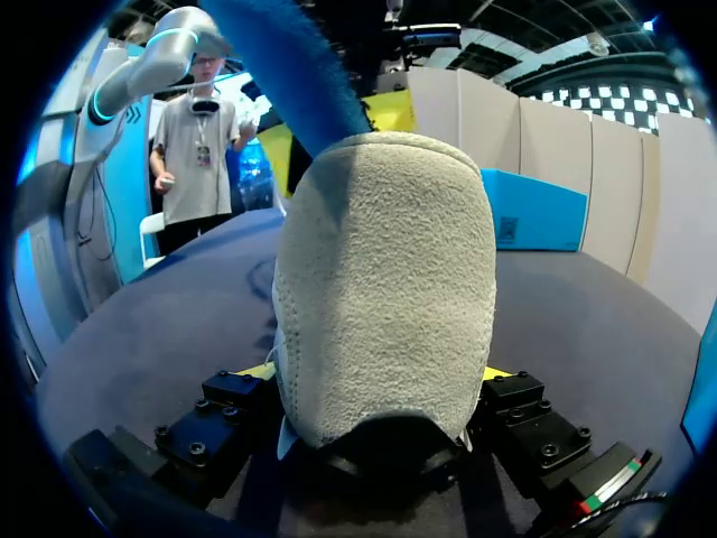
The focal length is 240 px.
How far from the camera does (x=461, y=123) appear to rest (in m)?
1.499

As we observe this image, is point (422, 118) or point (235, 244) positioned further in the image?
point (422, 118)

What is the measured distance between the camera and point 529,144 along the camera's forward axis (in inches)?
64.81

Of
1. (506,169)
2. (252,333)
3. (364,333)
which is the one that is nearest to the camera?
(364,333)

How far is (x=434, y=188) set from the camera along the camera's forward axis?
0.064 metres

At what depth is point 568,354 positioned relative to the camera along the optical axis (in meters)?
0.138

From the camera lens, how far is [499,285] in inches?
10.15

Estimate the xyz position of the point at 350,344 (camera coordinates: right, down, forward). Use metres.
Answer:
(-0.006, 0.018, 0.061)

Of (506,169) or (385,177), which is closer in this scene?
(385,177)

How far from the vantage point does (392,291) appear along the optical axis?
6.2 cm

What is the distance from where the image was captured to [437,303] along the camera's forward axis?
0.063m

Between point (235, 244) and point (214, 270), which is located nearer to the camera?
point (214, 270)

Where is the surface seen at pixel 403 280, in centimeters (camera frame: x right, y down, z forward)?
(0.8, 0.1, 6.3)

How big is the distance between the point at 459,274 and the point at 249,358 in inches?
5.99

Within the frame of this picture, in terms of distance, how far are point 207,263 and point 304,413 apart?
1.179 ft

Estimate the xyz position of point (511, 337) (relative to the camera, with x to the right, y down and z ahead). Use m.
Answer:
(0.114, 0.052, 0.168)

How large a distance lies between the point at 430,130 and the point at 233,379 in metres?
1.976

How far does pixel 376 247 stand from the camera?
0.063 metres

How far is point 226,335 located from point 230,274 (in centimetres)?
14.3

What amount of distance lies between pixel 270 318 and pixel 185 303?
12.5 centimetres

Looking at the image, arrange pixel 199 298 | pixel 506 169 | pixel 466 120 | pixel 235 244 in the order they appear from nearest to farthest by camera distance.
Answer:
pixel 199 298 < pixel 235 244 < pixel 466 120 < pixel 506 169

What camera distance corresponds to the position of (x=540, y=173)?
5.564 ft

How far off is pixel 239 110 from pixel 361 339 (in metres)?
2.027
